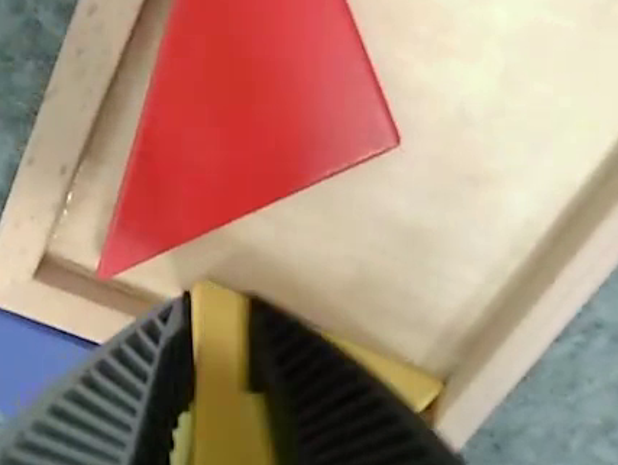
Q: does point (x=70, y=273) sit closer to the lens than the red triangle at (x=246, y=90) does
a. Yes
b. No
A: b. No
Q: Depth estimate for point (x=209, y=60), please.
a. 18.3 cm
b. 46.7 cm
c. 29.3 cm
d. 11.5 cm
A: d. 11.5 cm
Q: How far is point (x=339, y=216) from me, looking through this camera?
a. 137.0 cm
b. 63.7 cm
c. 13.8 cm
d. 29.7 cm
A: c. 13.8 cm
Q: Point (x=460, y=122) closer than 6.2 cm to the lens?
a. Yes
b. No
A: b. No
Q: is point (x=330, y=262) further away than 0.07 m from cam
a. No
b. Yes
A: b. Yes
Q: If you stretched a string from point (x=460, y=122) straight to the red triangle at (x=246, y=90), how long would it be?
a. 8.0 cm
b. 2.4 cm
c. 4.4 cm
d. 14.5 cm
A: c. 4.4 cm
